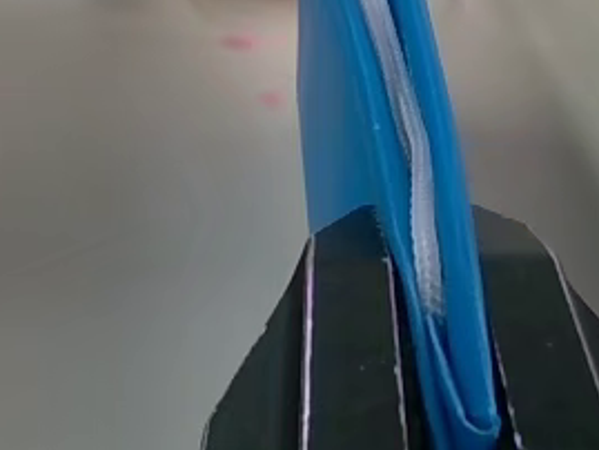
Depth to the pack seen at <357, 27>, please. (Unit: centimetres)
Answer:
9.8 cm
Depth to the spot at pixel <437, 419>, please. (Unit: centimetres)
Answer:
6.4 cm
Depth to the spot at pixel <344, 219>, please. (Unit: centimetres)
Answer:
8.2 cm
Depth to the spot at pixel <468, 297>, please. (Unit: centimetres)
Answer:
6.8 cm
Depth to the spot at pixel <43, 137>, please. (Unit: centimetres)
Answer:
24.0 cm
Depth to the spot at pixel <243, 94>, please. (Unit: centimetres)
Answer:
25.1 cm
